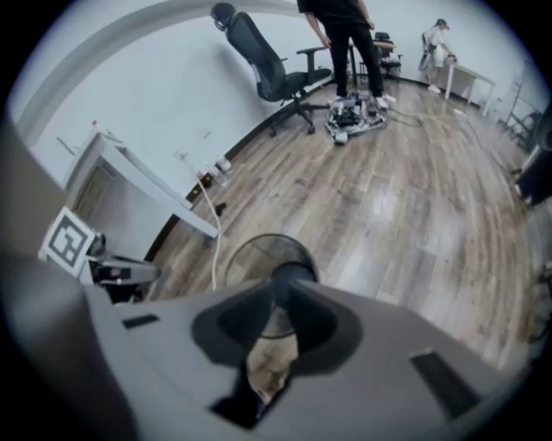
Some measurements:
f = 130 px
| foreground pick, the spot at pixel 249,140 vs the spot at pixel 290,153 | the spot at pixel 290,153 |
| real distance the spot at pixel 249,140 to the spot at pixel 305,202 | 1.062m |
| the spot at pixel 376,206 distance from viewpoint | 0.515m |
| measured distance the spot at pixel 290,153 to the spot at pixel 292,113 | 0.565m |
| the spot at pixel 292,113 depth (from camera) | 1.065m |
